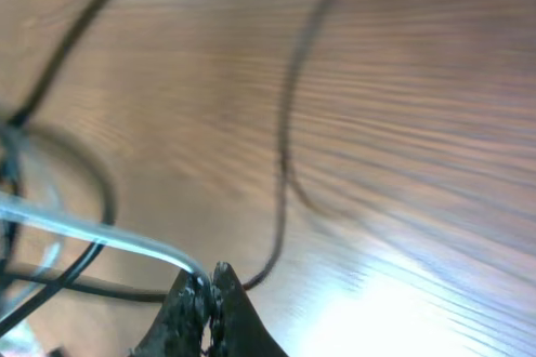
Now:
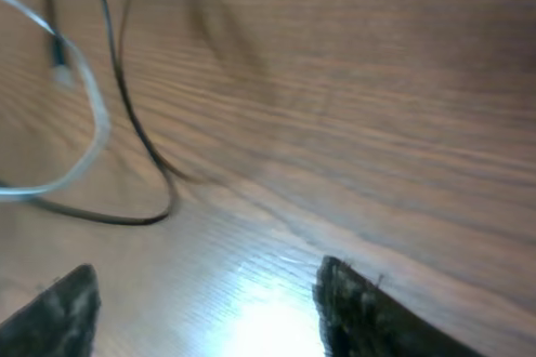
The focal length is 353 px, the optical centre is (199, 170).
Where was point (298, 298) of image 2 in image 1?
out of view
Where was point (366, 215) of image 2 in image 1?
out of view
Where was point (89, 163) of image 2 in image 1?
[260, 216]
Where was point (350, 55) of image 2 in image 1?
out of view
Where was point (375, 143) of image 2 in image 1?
out of view
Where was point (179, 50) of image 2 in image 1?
[391, 81]
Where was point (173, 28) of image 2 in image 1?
[380, 55]
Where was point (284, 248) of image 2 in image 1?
out of view
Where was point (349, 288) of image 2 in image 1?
on the gripper
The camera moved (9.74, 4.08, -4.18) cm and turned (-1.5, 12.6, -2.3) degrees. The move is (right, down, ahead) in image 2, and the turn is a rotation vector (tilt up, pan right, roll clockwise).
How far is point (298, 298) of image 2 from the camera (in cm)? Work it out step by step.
Same point in image 1: out of view, so can't triangulate
Depth by eye ~ 24.2 cm
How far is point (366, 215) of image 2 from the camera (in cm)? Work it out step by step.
Same point in image 1: out of view, so can't triangulate
Depth by eye ~ 22.0 cm
